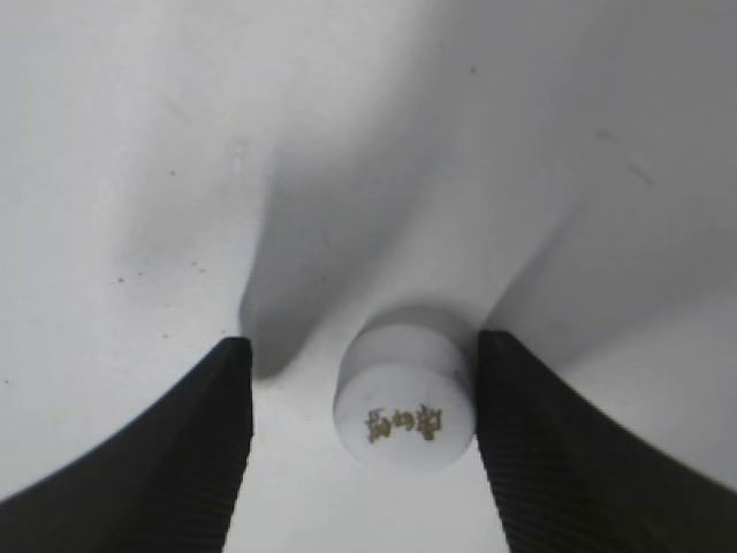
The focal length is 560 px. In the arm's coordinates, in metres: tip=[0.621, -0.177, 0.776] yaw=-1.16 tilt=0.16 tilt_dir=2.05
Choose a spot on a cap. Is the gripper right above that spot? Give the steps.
Cap: pixel (405, 403)
Spot straight below the gripper: (365, 374)
Error right in the image ~ 0.009 m
Error up in the image ~ 0.004 m
Image right, in the arm's axes = (cos(yaw), sin(yaw)) = (cos(-1.16), sin(-1.16)) = (0.399, -0.917)
Image up, in the arm's axes = (-sin(yaw), cos(yaw)) = (0.917, 0.399)
Move = error right * image right + error up * image up = 0.009 * (0.399, -0.917) + 0.004 * (0.917, 0.399) = (0.007, -0.007) m
Target = tip + move = (0.621, -0.177) + (0.007, -0.007) = (0.628, -0.184) m
Distance to move = sqrt(0.007**2 + (-0.007)**2) = 0.010 m
Lined up (within 0.02 m)? 0.010 < 0.02, so yes
